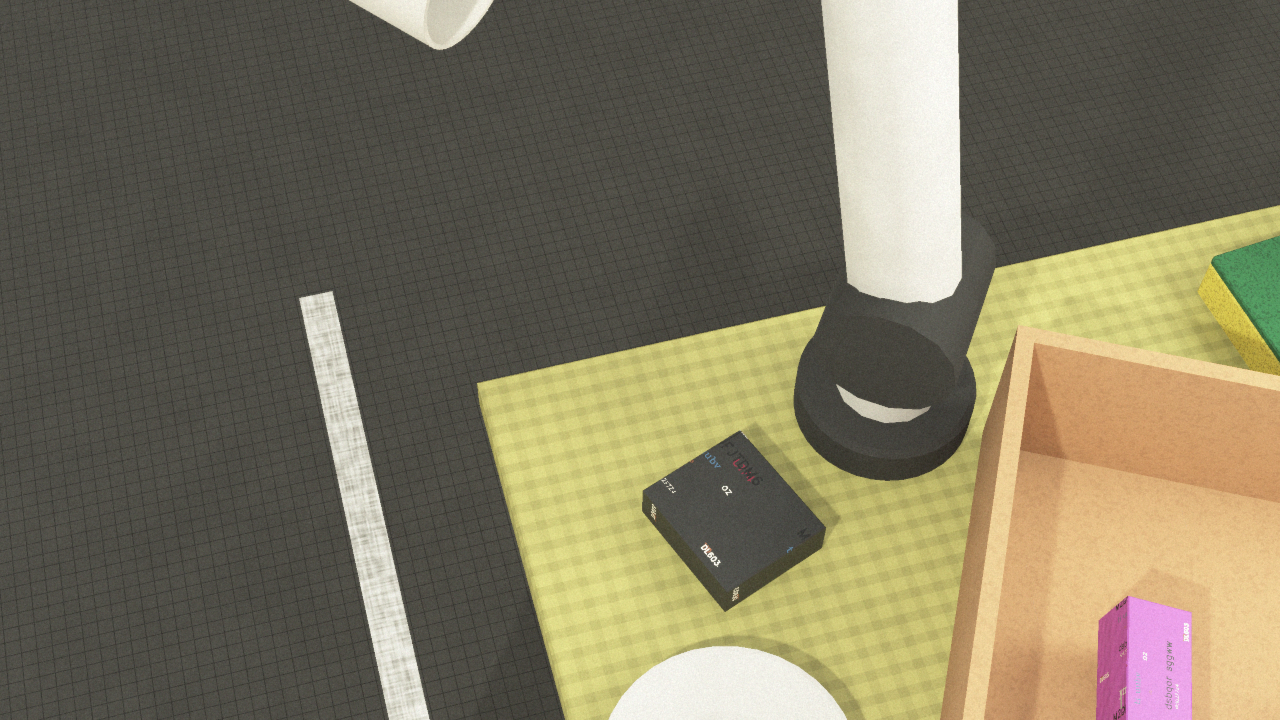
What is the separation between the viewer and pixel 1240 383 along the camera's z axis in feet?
3.406

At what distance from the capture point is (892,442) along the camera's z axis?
1111mm

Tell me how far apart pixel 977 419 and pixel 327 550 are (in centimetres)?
103.0

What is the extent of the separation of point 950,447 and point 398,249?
1237mm

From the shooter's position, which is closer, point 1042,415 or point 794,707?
point 794,707

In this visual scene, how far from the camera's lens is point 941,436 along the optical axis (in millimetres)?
1114

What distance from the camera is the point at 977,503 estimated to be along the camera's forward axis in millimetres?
1089

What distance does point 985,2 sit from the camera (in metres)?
2.501

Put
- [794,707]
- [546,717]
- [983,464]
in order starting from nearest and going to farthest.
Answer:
[794,707] < [983,464] < [546,717]

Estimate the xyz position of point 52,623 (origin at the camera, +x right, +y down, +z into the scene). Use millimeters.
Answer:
(-642, 288, 1946)

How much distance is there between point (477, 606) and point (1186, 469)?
39.91 inches

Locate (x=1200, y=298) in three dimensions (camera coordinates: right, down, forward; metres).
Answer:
(0.384, -0.042, 1.221)

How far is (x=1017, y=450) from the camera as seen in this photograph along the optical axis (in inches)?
39.76

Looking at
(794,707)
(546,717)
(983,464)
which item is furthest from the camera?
(546,717)

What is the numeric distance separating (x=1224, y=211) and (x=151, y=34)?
1453 millimetres

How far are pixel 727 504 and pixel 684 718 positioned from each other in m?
0.135

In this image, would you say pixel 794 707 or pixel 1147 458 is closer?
pixel 794 707

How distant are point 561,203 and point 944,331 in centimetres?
131.1

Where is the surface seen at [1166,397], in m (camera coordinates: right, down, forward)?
(0.315, 0.022, 1.066)

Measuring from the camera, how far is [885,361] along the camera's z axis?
1.042 m

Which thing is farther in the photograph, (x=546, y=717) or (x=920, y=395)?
(x=546, y=717)

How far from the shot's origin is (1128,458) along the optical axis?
1127 mm

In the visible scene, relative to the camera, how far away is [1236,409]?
105.9cm
